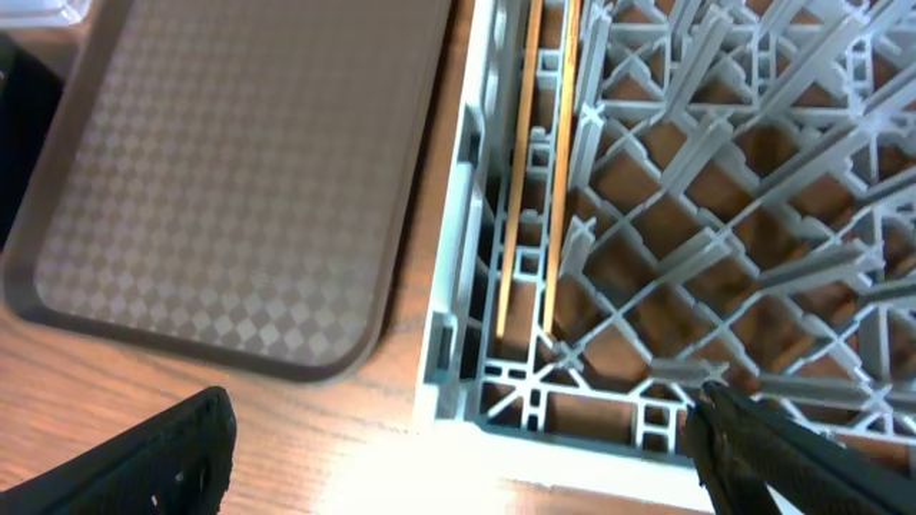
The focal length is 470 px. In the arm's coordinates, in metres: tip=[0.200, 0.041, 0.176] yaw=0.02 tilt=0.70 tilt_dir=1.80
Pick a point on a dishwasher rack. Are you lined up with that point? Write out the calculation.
Dishwasher rack: at (457, 309)
Spot straight below the gripper: (506, 395)
Gap right in the image ≈ -0.017 m
Gap up in the image ≈ 0.038 m
Image right, in the arm's axes = (cos(yaw), sin(yaw)) = (cos(0.02), sin(0.02)) = (1.000, 0.020)
Image up, in the arm's axes = (-sin(yaw), cos(yaw)) = (-0.020, 1.000)
Move = gap right * image right + gap up * image up = -0.017 * (1.000, 0.020) + 0.038 * (-0.020, 1.000) = (-0.018, 0.038) m
New position = tip + move = (0.200, 0.041) + (-0.018, 0.038) = (0.182, 0.079) m
Length of the move = sqrt((-0.018)^2 + 0.038^2) = 0.042 m
Lined up (within 0.02 m)? 0.042 >= 0.02, so no
